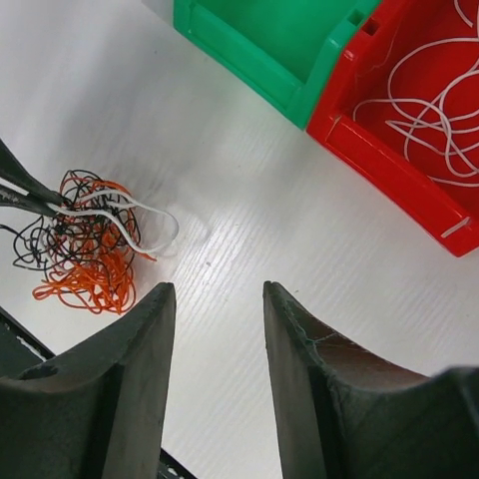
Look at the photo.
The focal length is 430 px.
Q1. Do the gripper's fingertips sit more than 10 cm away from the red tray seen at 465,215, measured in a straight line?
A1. Yep.

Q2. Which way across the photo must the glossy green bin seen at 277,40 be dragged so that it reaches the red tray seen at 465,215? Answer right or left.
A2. Right.

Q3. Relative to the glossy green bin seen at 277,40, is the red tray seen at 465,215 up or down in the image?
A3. Down.

